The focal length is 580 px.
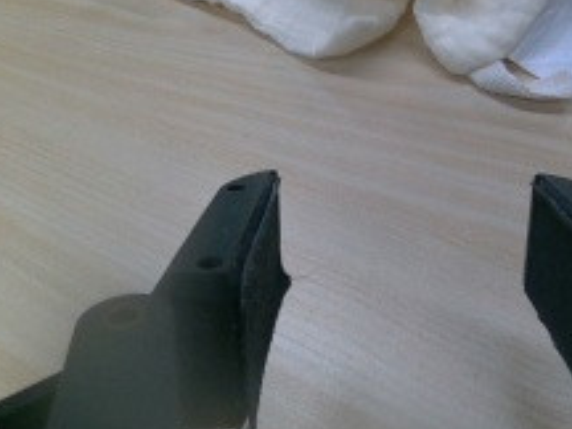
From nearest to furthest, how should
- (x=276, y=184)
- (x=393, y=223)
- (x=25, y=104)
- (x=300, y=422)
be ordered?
1. (x=276, y=184)
2. (x=300, y=422)
3. (x=393, y=223)
4. (x=25, y=104)

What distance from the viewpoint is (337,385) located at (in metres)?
0.129

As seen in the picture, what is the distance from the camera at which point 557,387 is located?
0.116m

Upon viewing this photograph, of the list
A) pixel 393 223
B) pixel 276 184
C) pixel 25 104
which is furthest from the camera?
pixel 25 104

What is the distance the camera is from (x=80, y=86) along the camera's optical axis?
0.213m

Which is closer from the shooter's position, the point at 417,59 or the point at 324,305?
the point at 324,305

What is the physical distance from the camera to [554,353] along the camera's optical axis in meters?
0.119

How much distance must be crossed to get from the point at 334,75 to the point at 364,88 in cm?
1.2

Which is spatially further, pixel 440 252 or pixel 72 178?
pixel 72 178

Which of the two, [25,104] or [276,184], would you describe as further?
[25,104]

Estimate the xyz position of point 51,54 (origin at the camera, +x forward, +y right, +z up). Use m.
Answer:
(0.229, -0.089, 0.062)

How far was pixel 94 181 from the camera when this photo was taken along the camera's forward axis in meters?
0.184

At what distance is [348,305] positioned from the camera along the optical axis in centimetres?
13.8

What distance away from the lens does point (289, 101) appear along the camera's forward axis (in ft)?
0.598

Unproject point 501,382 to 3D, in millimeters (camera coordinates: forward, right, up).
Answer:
(119, 46, -36)

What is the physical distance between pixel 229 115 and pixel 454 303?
0.310 ft

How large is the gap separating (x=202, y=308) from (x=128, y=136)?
131 millimetres

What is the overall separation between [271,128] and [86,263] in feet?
0.213

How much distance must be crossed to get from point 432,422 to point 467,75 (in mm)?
104

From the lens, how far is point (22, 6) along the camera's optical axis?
0.835 feet

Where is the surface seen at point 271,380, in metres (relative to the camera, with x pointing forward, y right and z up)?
(0.133, -0.003, -0.037)

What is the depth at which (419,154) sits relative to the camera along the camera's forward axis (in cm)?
15.8

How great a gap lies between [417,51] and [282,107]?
4.8cm
